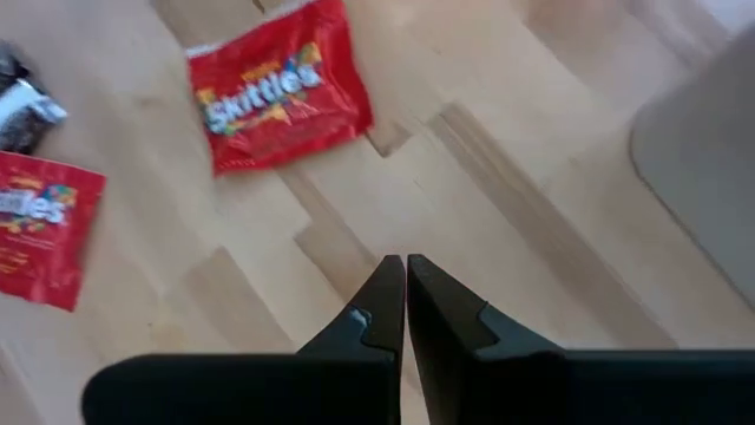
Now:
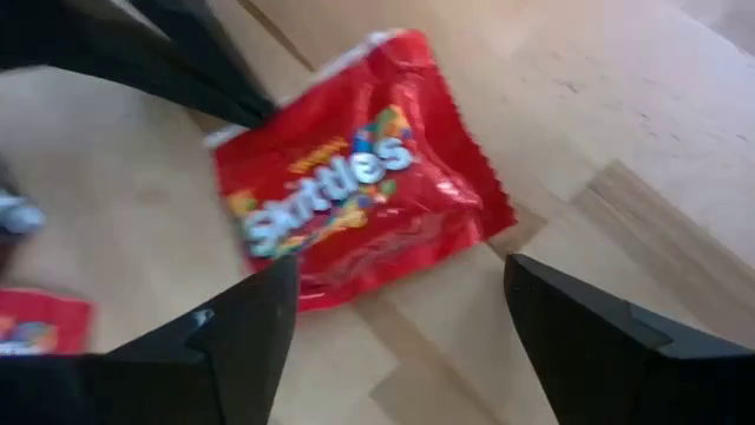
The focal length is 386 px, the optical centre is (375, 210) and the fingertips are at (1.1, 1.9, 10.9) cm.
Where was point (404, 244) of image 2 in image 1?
[308, 134]
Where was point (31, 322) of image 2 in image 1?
[57, 185]
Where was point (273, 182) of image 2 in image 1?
[228, 84]
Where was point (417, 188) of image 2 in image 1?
[321, 99]
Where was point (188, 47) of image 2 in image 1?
out of view
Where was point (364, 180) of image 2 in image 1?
[288, 90]
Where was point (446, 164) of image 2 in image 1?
[340, 86]
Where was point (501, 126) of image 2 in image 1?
[382, 67]
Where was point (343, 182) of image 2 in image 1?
[275, 90]
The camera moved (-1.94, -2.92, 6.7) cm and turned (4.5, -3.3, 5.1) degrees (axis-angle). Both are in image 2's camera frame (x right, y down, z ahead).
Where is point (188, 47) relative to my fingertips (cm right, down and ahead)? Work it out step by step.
Match in image 1: out of view, so can't triangulate
Estimated depth ≈ 11.8 cm
Right of the camera = (x - centre x) · depth / focal length = (188 - 375) · 11.8 / 386 = -5.7 cm
Down from the camera = (y - centre y) · depth / focal length = (47 - 210) · 11.8 / 386 = -5.0 cm
From the fingertips = (right, down, depth) - fingertips = (-5.7, -5.0, 11.8) - (1.1, 1.9, 10.9) = (-6.8, -6.9, 0.9) cm
Between the fingers? no
